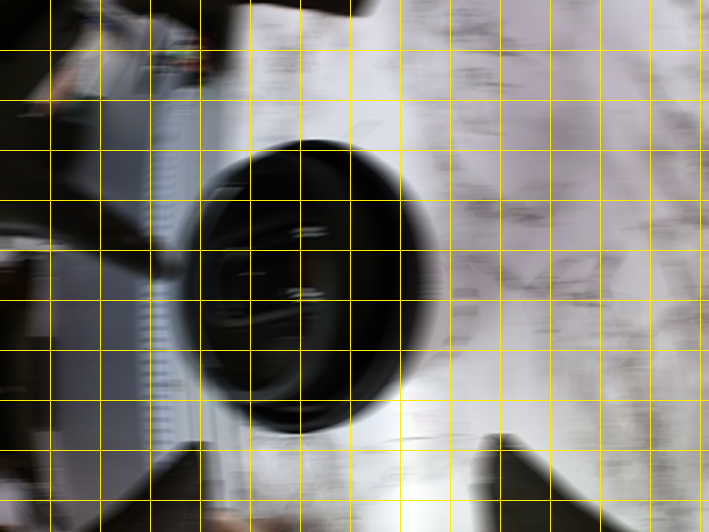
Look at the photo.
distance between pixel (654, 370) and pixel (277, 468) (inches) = 9
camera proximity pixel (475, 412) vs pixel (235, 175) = pixel (235, 175)
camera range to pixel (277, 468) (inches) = 9
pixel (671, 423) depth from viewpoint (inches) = 5
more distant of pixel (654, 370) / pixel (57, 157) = pixel (57, 157)
